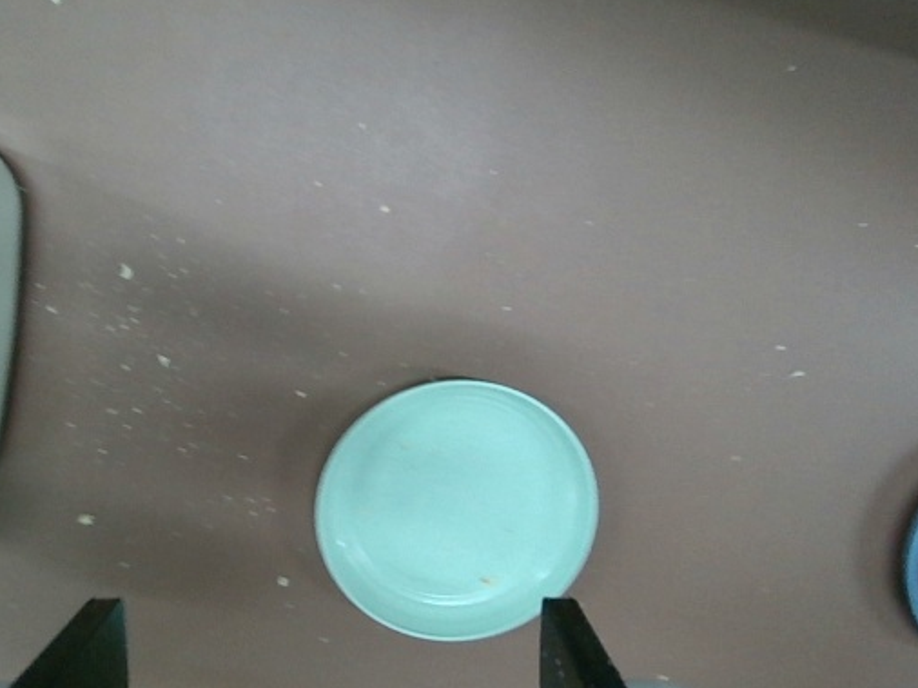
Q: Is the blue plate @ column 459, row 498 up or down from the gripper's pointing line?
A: Down.
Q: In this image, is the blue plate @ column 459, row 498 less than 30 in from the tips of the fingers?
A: Yep.
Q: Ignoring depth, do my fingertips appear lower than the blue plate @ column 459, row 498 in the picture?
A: Yep.
